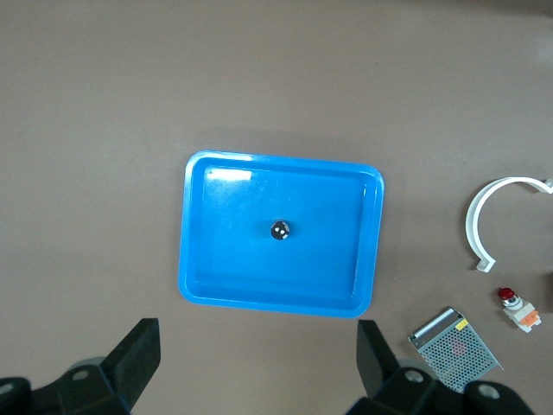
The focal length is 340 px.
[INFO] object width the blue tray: 33 cm.
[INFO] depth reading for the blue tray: 60 cm.
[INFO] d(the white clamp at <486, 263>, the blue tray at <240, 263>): 43 cm.
